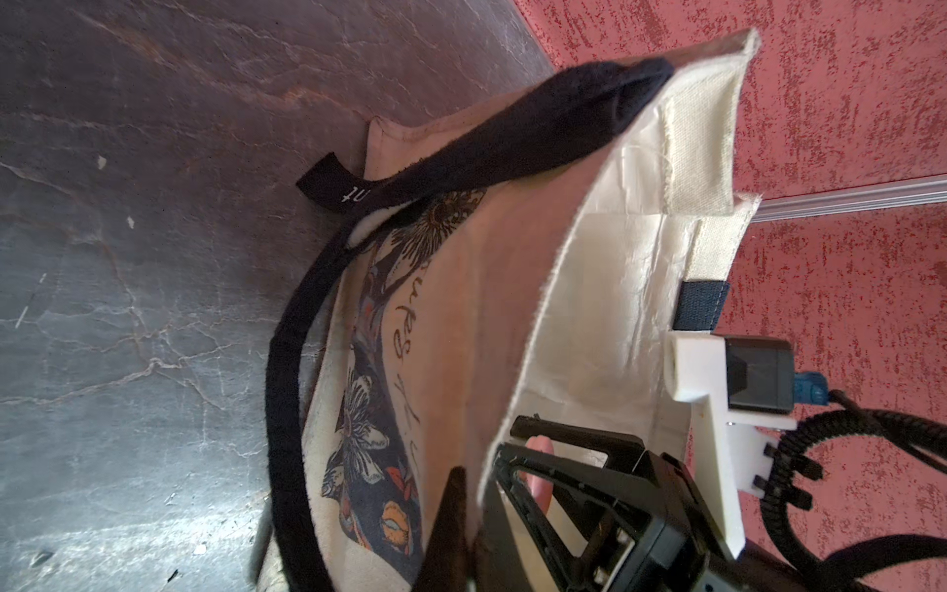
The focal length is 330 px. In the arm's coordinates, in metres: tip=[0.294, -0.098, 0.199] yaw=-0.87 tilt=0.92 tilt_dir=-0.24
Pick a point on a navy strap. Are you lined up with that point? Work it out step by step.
Navy strap: at (286, 359)
Spot straight below the gripper: (430, 460)
Error right in the image ≈ 0.009 m, ignoring height (the point only appears left of the landing spot because of the viewpoint)
Error up in the image ≈ 0.011 m
Image right, in the arm's axes = (cos(yaw), sin(yaw)) = (cos(-0.87), sin(-0.87)) = (0.645, -0.764)
Image up, in the arm's axes = (-sin(yaw), cos(yaw)) = (0.764, 0.645)
Move = error right × image right + error up × image up = 0.009 × (0.645, -0.764) + 0.011 × (0.764, 0.645) = (0.014, 0.000) m
New position = tip + move = (0.294, -0.098) + (0.014, 0.000) = (0.308, -0.098) m
Length of the move = √(0.014² + 0.000²) = 0.014 m
Lined up (within 0.02 m)? 0.014 < 0.02, so yes
